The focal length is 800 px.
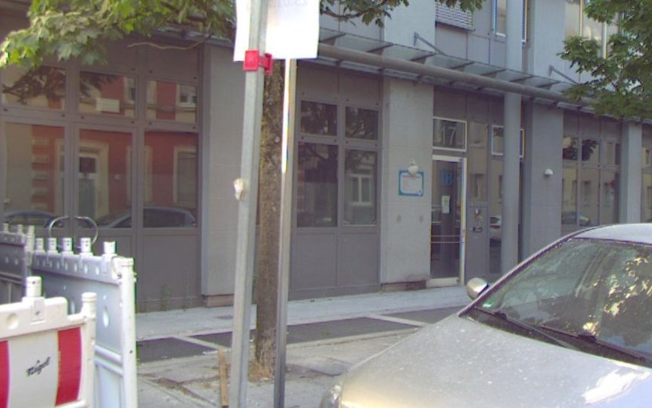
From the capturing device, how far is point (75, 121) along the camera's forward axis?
9.74m

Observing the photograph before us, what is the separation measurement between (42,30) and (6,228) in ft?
8.79

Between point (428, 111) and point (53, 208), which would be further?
point (428, 111)

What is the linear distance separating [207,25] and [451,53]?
907cm

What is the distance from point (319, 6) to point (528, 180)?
1386 cm

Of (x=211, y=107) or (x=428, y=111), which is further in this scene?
(x=428, y=111)

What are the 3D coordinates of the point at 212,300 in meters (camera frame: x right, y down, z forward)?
(-1.53, 1.26, 10.88)

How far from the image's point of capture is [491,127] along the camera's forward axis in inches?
685

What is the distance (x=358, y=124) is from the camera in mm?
13646

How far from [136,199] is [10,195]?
1.58 m

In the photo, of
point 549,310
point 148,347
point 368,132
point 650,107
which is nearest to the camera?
point 549,310

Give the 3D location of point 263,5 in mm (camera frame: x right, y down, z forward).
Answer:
(-192, -590, 2477)

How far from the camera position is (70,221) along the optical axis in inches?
381

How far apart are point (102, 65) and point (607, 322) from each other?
7.35 meters

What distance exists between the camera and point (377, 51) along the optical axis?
11.3 meters

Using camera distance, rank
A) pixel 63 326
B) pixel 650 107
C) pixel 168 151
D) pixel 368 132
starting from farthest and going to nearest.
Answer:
1. pixel 168 151
2. pixel 368 132
3. pixel 650 107
4. pixel 63 326

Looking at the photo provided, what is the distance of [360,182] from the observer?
42.3 feet

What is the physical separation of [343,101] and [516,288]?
8.86 m

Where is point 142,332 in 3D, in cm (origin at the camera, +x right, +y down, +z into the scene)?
(-198, 133, 865)

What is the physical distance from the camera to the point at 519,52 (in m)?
14.1

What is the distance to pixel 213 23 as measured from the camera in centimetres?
578

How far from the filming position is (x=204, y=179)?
1089cm
